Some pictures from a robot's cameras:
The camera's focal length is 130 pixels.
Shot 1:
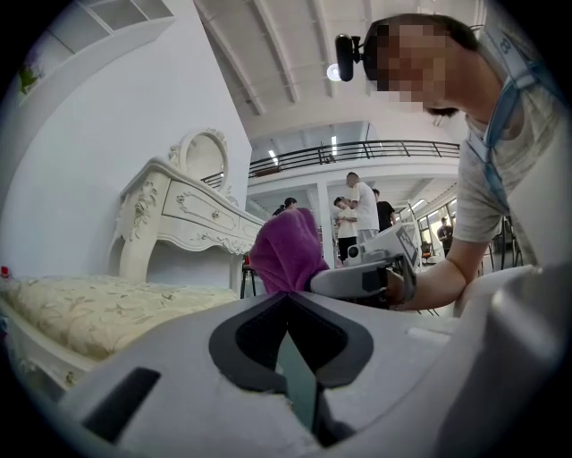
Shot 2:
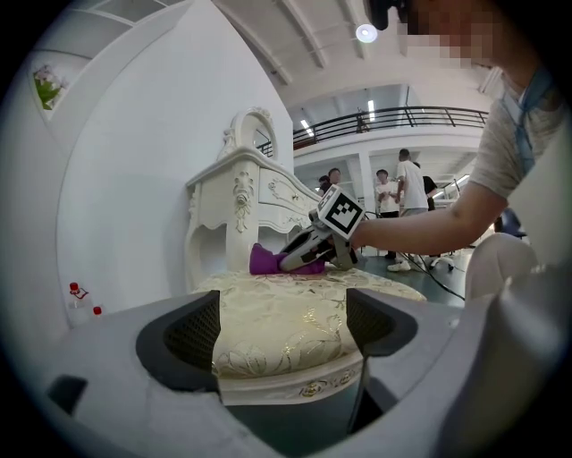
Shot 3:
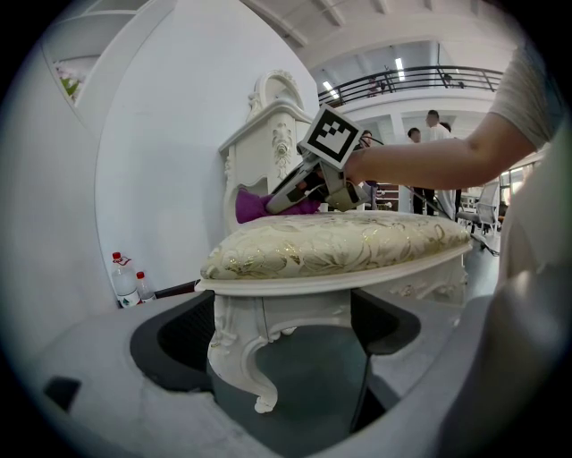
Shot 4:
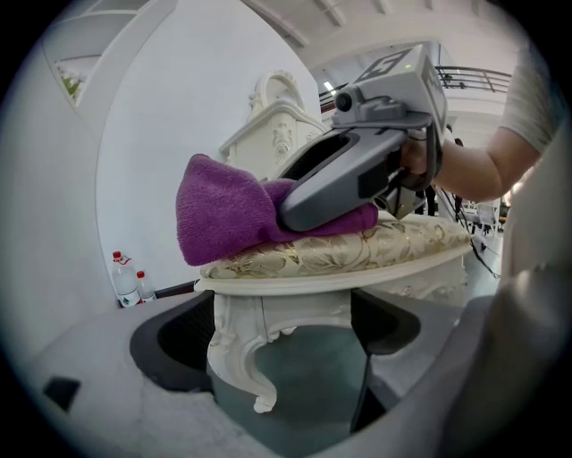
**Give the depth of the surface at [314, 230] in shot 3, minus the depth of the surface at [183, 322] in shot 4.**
6.4 centimeters

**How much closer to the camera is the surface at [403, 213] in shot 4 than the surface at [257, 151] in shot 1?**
458.5 centimeters

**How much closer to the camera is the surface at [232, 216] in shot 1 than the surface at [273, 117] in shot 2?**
55.2 centimeters

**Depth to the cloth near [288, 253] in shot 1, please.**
10.3 centimeters

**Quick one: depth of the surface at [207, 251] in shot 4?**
7.9 centimeters

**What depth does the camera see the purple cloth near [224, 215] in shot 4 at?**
8.1 centimeters

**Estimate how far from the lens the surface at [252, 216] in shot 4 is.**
8.6 centimeters

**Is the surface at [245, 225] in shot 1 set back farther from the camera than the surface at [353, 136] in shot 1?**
Nope

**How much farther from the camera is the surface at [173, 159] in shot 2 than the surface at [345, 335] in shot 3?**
12.3 centimeters

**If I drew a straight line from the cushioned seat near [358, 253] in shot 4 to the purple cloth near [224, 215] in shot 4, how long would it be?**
9.6 centimeters

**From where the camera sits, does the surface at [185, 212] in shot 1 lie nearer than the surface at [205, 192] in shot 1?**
Yep

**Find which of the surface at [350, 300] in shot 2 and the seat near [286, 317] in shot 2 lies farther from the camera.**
The seat near [286, 317] in shot 2

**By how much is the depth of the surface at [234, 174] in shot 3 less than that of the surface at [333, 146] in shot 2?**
240.6 centimeters

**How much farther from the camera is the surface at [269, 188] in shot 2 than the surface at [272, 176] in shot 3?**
6.8 centimeters

